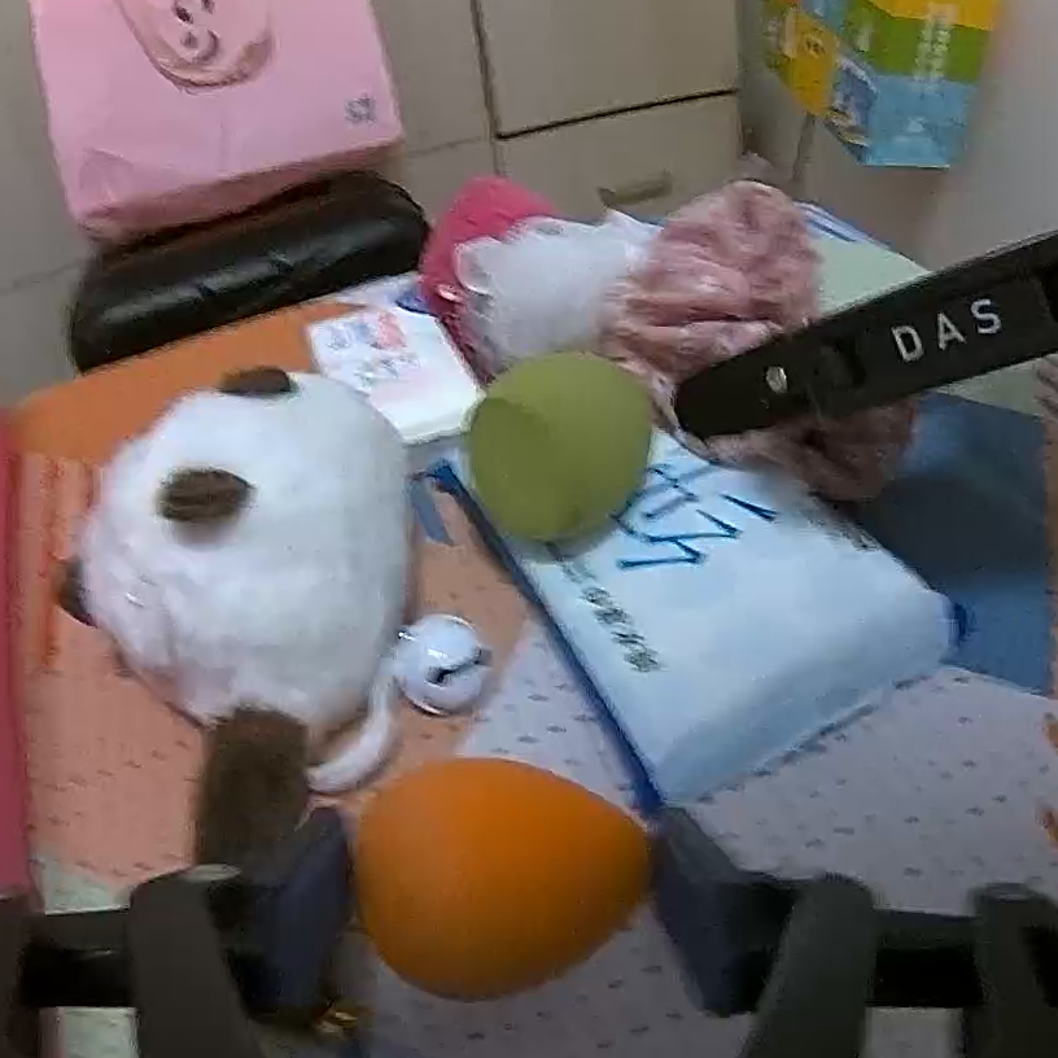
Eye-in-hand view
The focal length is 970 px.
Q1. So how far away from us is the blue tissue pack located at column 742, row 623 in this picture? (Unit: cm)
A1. Approx. 19.9 cm.

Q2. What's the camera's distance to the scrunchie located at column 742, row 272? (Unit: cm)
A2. Approx. 23.2 cm.

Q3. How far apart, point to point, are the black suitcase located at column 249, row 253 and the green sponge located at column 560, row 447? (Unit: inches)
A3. Approx. 27.5 in.

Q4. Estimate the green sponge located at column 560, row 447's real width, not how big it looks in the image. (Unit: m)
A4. Approx. 0.043 m.

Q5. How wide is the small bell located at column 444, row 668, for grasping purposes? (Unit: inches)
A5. Approx. 0.8 in.

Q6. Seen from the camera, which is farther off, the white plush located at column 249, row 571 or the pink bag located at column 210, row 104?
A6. The pink bag.

